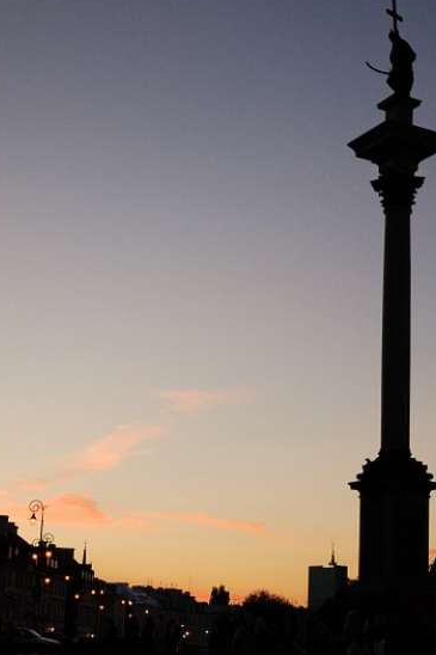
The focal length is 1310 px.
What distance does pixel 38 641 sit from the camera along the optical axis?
72.8 m

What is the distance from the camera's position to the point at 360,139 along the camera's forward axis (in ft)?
145

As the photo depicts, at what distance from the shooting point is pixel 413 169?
144 feet

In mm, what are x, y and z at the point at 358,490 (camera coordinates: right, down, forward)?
(4415, 5105, 40655)

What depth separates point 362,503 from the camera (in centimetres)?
4057

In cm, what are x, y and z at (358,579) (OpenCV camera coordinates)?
(439, 784, 4037)

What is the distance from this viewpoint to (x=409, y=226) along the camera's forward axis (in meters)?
43.2

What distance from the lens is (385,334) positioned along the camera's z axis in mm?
42062

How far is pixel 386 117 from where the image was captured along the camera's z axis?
1773 inches

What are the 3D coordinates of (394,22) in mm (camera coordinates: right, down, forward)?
(6547, -11288, 48619)

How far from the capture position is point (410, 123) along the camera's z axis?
4420cm

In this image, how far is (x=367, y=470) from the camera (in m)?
40.6
